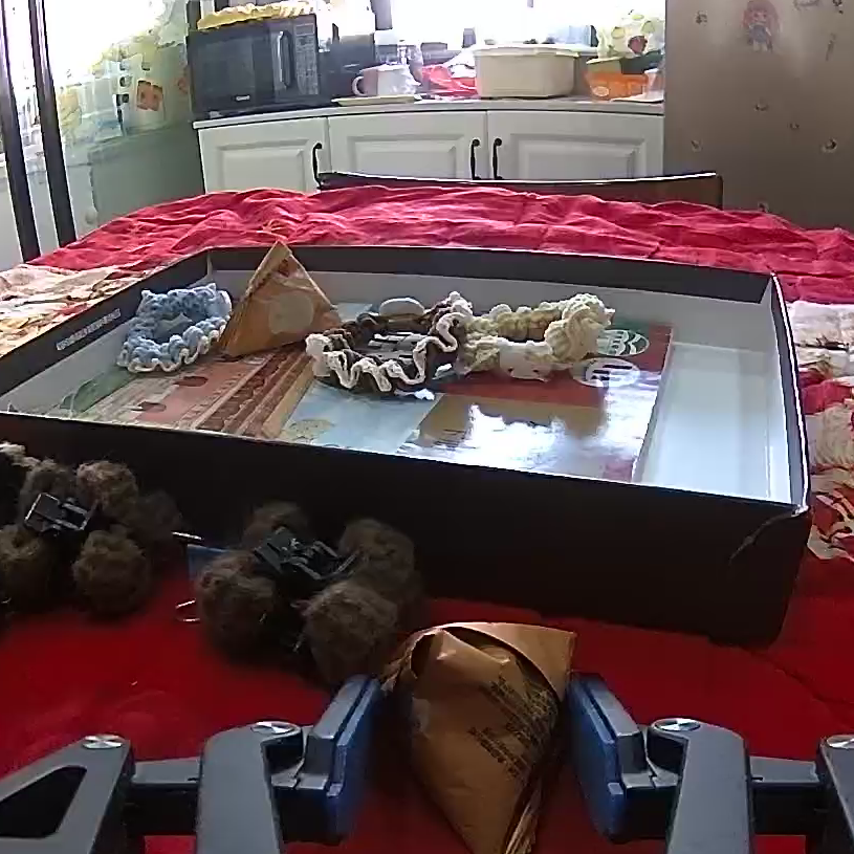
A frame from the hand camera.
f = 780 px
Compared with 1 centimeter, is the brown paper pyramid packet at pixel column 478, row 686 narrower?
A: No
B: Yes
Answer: A
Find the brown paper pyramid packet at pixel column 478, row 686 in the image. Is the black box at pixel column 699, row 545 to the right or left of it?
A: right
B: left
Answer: A
